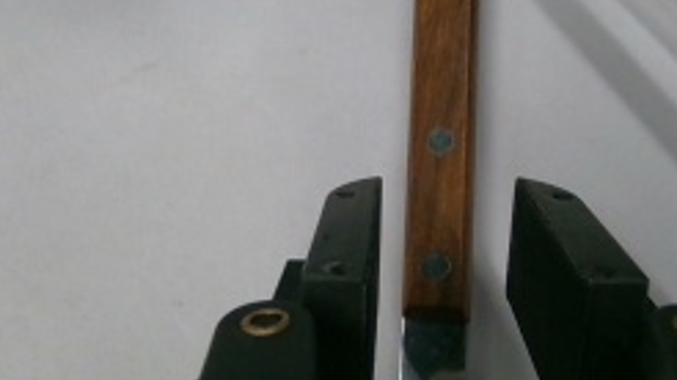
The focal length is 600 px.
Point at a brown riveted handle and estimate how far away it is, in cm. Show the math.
Position in the image: (438, 218)
Opposite edges: (411, 124), (472, 125)
Size in pixels = √((472 - 411)² + (125 - 124)²) = 61 px
Real size ≈ 1.3 cm
Distance = focal length × real size / size in pixels = 600 × 1.3 / 61 = 12.8 cm
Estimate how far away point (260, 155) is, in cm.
14.5
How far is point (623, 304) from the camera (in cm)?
6.9
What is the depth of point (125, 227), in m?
0.142
